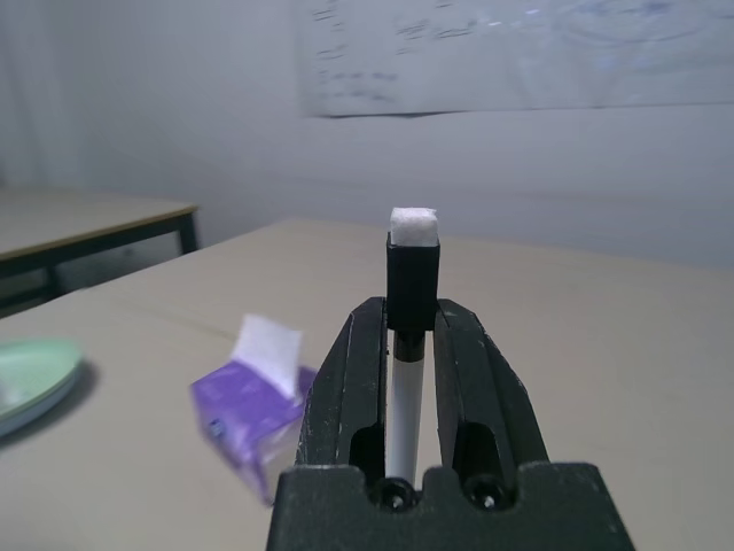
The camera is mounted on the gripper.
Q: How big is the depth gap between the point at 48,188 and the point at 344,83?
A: 55.0 cm
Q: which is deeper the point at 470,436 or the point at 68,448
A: The point at 68,448
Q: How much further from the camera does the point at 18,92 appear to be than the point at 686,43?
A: 132.2 cm
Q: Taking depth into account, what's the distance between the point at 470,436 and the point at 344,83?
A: 152.5 cm
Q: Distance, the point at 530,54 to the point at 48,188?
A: 202.6 cm
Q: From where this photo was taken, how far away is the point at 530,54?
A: 116.9 cm
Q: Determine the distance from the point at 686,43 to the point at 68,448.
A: 134.8 cm
